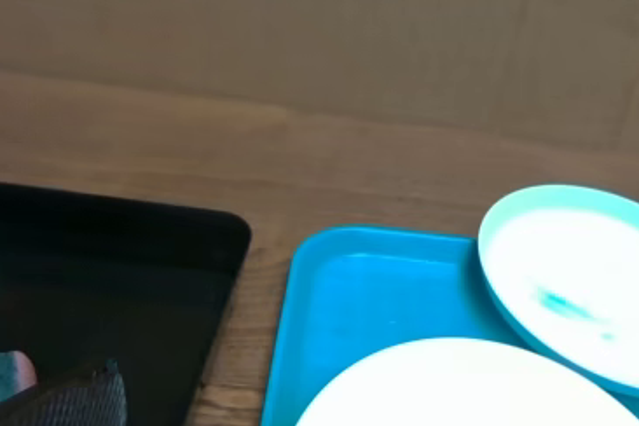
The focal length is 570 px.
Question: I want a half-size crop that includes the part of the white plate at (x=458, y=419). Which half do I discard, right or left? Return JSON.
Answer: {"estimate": "left"}

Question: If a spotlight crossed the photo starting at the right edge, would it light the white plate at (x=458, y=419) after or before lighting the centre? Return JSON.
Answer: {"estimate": "before"}

